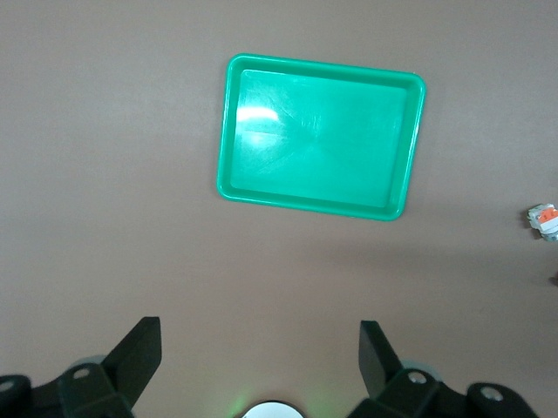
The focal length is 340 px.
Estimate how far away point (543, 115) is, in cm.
58.1
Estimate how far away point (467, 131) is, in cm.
59.3
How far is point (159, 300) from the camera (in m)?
0.686
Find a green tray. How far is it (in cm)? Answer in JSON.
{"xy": [319, 138], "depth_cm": 60.9}
